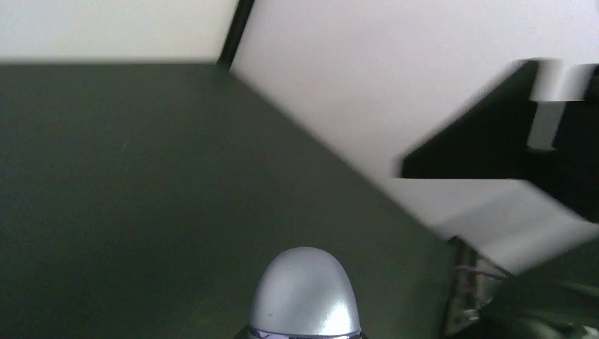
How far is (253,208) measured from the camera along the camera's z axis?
445 mm

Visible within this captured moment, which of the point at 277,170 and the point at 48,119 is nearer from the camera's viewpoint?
the point at 48,119

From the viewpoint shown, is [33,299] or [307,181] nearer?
[33,299]

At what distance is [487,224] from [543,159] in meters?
0.562

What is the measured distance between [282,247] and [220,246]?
8.5 cm

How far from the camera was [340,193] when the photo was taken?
1.894ft

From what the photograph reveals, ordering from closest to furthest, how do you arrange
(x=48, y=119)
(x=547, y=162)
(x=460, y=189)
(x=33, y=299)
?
(x=547, y=162)
(x=33, y=299)
(x=48, y=119)
(x=460, y=189)

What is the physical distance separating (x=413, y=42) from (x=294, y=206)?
41.7 cm

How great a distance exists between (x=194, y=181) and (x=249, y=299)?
0.600 ft

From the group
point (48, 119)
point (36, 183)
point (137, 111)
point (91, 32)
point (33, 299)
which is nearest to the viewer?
point (33, 299)

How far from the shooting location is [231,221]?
40.8cm

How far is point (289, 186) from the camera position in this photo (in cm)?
52.4

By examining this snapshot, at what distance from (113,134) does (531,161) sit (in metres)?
0.472

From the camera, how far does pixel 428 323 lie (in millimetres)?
435

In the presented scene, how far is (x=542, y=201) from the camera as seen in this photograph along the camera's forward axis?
579 millimetres

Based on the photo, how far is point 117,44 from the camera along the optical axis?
599 millimetres

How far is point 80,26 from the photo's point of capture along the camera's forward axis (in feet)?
1.729

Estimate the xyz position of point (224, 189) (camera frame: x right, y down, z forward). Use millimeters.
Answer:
(-113, 25, 445)

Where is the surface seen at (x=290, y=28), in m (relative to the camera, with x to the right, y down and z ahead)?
(-0.028, -0.352, 0.751)

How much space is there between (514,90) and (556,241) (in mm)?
604

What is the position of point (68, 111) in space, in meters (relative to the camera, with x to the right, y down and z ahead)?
(-0.324, -0.083, 0.422)

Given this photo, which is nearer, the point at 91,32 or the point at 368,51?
the point at 91,32

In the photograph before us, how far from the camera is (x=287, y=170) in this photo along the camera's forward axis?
21.84 inches
